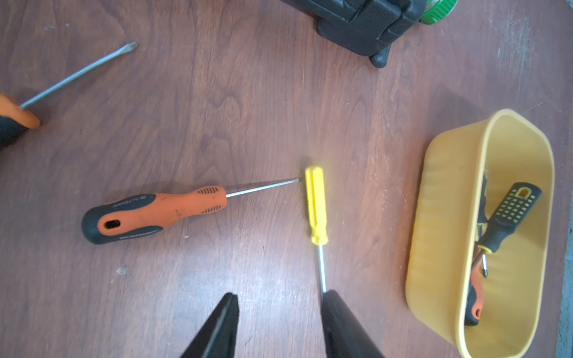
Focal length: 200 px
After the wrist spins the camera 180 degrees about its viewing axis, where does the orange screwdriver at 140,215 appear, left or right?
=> Right
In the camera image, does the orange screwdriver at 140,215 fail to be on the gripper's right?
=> Yes
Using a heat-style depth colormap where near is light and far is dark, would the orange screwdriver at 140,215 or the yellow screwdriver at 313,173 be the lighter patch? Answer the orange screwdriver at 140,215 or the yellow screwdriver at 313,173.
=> The orange screwdriver
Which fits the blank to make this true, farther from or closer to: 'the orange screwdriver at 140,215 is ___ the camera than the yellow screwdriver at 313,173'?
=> Closer to
